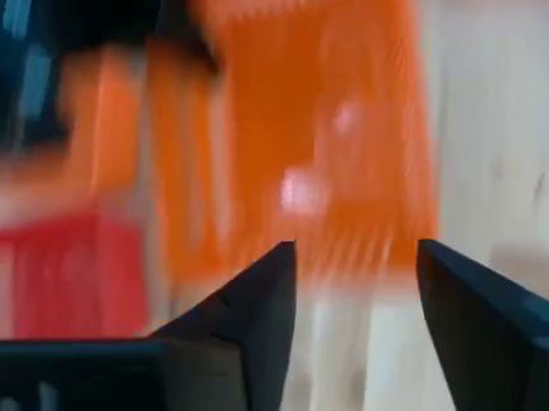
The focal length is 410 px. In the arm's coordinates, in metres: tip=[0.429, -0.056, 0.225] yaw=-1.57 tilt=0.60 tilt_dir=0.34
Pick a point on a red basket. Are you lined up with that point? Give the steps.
Red basket: at (41, 279)
Spot straight below the gripper: (396, 269)
Error right in the picture ≈ -0.305 m
Error up in the picture ≈ -0.008 m
Picture right, in the arm's axes = (cos(yaw), sin(yaw)) = (cos(-1.57), sin(-1.57)) = (0.001, -1.000)
Picture up, in the arm's axes = (-sin(yaw), cos(yaw)) = (1.000, 0.001)
Move = error right × picture right + error up × picture up = -0.305 × (0.001, -1.000) + (-0.008) × (1.000, 0.001) = (-0.008, 0.305) m
Goal = tip + move = (0.429, -0.056) + (-0.008, 0.305) = (0.421, 0.249) m
Distance to move = √((-0.008)² + 0.305²) = 0.305 m
Lined up (within 0.02 m)? 0.305 ≥ 0.02, so no
